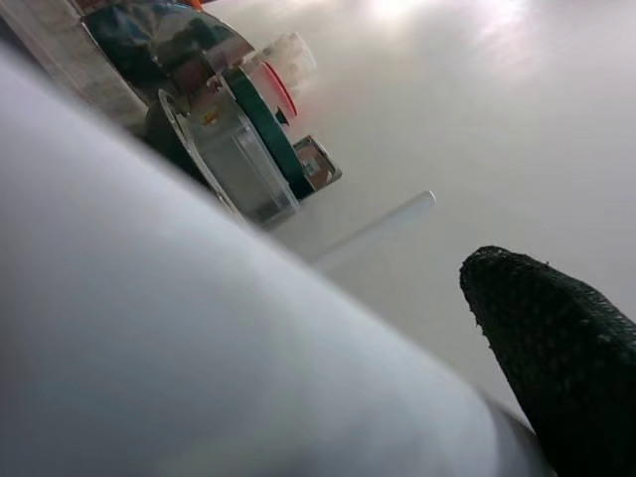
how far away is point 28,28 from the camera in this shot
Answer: 36.5 inches.
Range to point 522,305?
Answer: About 3.0 inches.
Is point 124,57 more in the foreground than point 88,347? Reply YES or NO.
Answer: NO
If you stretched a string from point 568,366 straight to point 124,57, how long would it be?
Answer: 47.8 inches
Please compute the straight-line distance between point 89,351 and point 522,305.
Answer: Looks like 3.0 inches.
